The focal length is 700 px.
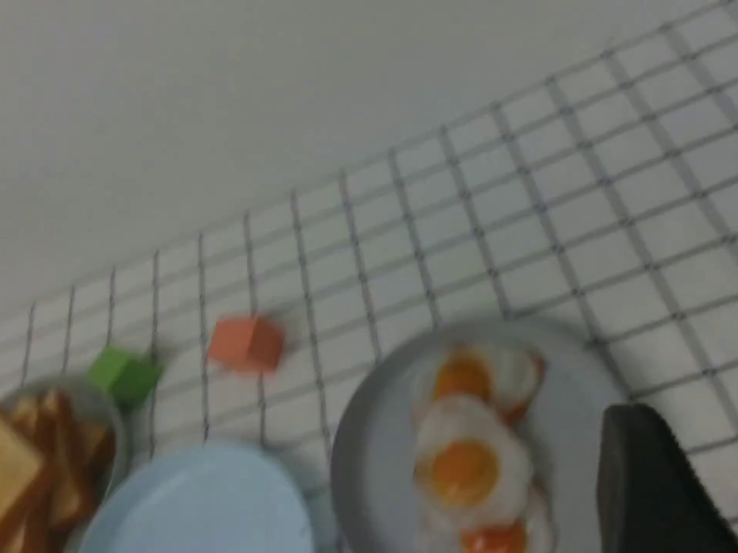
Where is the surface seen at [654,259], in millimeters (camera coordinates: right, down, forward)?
(171, -10, 406)

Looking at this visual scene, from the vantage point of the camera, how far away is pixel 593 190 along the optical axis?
449mm

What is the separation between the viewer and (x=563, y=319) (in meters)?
0.412

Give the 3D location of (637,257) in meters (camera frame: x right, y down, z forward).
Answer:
(0.163, -0.012, 0.412)

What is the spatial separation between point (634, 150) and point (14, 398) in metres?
0.524

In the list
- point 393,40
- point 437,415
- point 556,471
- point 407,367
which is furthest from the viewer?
point 393,40

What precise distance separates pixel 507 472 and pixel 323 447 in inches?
5.25

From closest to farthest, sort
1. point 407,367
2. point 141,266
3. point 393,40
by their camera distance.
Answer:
1. point 407,367
2. point 393,40
3. point 141,266

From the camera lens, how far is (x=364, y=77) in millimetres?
552

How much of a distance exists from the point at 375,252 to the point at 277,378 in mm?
114

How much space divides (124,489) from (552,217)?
13.62 inches

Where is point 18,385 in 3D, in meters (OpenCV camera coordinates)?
(-0.299, 0.094, 0.628)

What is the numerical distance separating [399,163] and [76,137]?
259 millimetres

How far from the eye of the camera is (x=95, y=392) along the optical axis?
1.798ft

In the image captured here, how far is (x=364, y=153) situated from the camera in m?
0.569

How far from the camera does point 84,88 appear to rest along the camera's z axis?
0.540 m

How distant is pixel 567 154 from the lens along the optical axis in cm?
47.2

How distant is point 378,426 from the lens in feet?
1.423

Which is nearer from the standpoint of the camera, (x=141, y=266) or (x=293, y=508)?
(x=293, y=508)

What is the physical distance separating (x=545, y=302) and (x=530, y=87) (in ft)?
0.607

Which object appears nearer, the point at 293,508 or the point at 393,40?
the point at 293,508

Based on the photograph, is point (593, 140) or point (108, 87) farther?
point (108, 87)

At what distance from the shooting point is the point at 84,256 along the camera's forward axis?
0.679m
